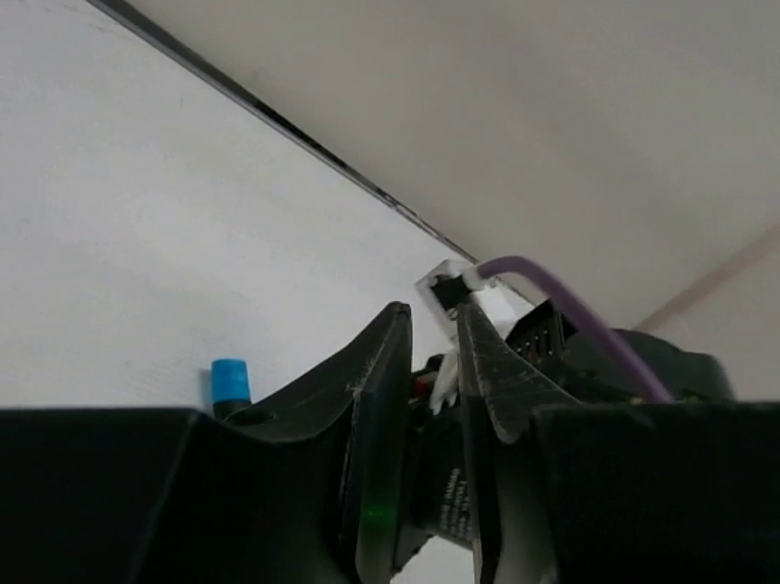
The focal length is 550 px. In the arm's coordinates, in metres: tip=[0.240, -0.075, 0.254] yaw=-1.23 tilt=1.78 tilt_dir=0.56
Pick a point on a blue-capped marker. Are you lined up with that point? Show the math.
Blue-capped marker: pixel (230, 372)
Going straight down, the gripper lands: below the image
Gap right in the image ≈ 0.018 m
Gap up in the image ≈ 0.157 m
Image right, in the arm's axes = (cos(yaw), sin(yaw)) = (cos(-1.23), sin(-1.23)) = (0.334, -0.942)
Image up, in the arm's axes = (-sin(yaw), cos(yaw)) = (0.942, 0.334)
Move = gap right * image right + gap up * image up = 0.018 * (0.334, -0.942) + 0.157 * (0.942, 0.334) = (0.154, 0.035) m
Goal = tip + move = (0.240, -0.075) + (0.154, 0.035) = (0.394, -0.040) m
Distance to move = sqrt(0.154^2 + 0.035^2) = 0.158 m
Lined up (within 0.02 m)? 0.158 >= 0.02, so no
